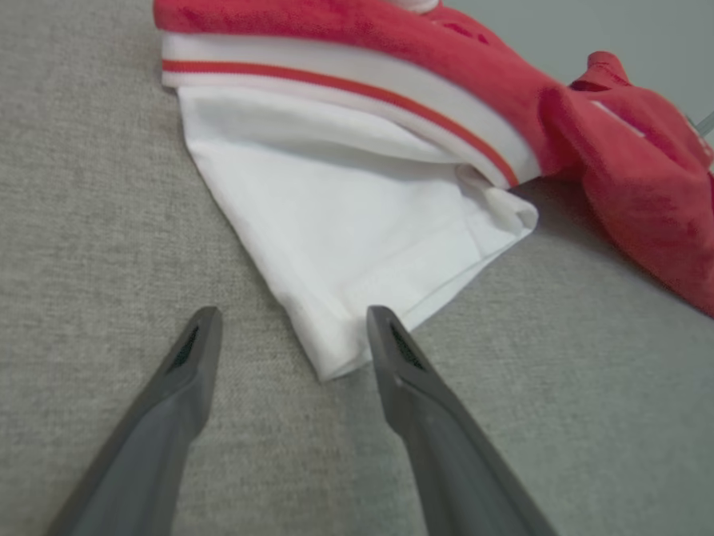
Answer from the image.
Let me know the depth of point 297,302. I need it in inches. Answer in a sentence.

In this image, the depth of point 297,302 is roughly 3.8 inches.

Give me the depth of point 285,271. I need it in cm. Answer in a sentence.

The z-distance from the camera to point 285,271 is 10.1 centimetres.

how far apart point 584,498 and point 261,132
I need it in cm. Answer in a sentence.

The distance from point 584,498 to point 261,132 is 14.5 centimetres.

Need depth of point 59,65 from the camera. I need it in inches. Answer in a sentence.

The z-distance from the camera to point 59,65 is 4.1 inches.

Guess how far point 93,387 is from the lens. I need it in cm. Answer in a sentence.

Looking through the camera, point 93,387 is about 7.0 centimetres away.

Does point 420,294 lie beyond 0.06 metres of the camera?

yes

